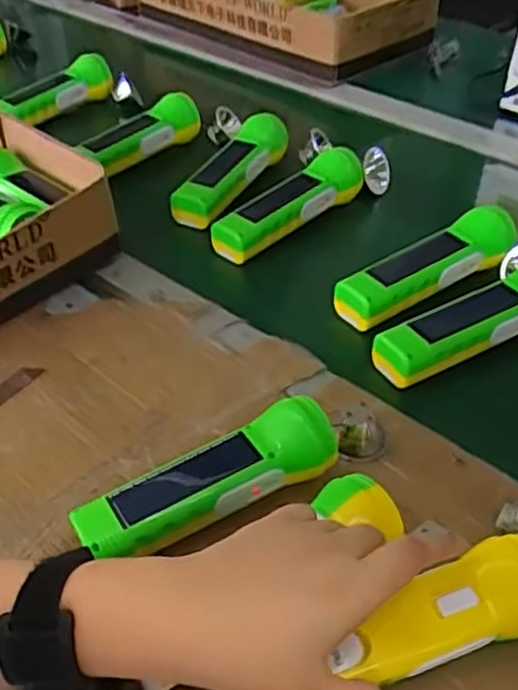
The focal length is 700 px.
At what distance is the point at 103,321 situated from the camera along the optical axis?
58.1 centimetres

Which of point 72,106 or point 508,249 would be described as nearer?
point 508,249

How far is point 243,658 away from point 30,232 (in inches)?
15.65

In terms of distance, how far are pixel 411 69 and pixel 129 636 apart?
3.032 feet

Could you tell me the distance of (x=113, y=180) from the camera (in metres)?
0.800

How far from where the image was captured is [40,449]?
46.8cm

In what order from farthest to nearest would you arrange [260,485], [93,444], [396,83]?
[396,83] → [93,444] → [260,485]

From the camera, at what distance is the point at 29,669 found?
28.0 cm

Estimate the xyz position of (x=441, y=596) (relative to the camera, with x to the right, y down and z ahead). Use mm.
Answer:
(91, 126, 339)

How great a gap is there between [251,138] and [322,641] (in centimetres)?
62.2

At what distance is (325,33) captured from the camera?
0.959 meters

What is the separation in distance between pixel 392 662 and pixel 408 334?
0.839 feet

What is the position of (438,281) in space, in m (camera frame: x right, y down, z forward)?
(0.145, -0.047, 0.597)

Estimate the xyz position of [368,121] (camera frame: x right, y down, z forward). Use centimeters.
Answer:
(13.9, -28.1, 98.2)

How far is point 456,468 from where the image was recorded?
0.457 metres

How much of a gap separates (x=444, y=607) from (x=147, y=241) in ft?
1.513

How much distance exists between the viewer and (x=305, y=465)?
423mm

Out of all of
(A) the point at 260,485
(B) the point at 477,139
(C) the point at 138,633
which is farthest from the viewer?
(B) the point at 477,139

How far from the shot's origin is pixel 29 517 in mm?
422

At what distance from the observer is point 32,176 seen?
2.201 ft

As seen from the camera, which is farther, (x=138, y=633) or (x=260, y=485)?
(x=260, y=485)

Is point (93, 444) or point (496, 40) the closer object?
point (93, 444)

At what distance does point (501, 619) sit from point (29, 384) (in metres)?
0.362
